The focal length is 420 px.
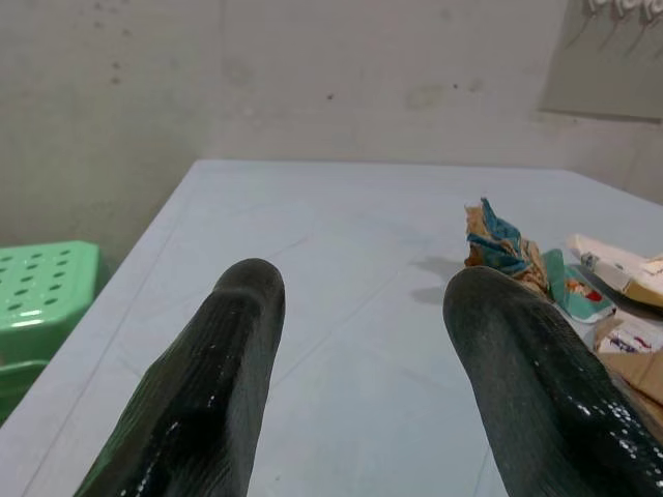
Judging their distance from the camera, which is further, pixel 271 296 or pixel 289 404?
pixel 289 404

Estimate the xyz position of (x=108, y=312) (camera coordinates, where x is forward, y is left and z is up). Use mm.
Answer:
(296, 161, -45)

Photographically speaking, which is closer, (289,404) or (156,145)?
(289,404)

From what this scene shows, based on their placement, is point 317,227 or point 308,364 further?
point 317,227

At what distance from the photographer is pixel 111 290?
32.3 cm

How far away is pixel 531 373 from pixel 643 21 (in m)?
1.111

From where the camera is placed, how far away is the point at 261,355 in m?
0.078

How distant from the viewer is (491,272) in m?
0.097

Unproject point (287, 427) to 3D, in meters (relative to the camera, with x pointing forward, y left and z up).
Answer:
(0.212, 0.024, -0.091)

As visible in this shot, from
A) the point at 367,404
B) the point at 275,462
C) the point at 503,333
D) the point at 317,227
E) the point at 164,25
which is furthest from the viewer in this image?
the point at 164,25

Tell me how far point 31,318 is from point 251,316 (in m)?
0.598

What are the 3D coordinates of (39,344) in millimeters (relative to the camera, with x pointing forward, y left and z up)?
(535, 380, -124)

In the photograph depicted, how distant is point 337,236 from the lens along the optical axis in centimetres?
45.6

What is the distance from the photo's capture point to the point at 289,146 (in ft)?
2.898

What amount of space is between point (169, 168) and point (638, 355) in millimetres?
842

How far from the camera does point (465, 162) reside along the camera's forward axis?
3.001 feet

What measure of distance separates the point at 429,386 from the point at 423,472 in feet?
0.199

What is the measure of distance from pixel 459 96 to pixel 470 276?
0.875 m

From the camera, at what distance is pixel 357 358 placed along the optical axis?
26.8 centimetres

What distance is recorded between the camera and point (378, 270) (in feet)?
1.261

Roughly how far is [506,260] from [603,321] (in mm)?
87

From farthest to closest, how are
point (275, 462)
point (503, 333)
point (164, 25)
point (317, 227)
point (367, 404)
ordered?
point (164, 25) > point (317, 227) > point (367, 404) > point (275, 462) > point (503, 333)

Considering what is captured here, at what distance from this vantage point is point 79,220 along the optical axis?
0.868 m
